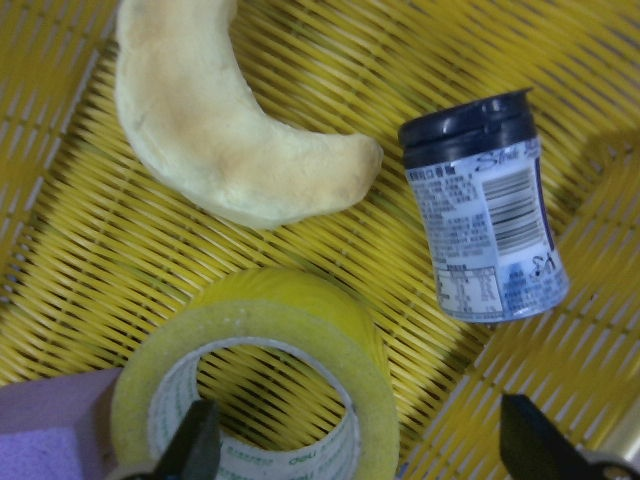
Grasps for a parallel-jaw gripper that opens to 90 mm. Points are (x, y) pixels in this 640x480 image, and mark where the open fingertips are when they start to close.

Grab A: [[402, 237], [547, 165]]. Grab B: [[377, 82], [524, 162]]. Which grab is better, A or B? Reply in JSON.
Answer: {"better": "A", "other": "slips"}

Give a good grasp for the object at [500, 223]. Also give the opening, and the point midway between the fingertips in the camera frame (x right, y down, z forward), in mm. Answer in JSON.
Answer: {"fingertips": [[390, 227], [551, 184]], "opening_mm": 66, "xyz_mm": [60, -14, 187]}

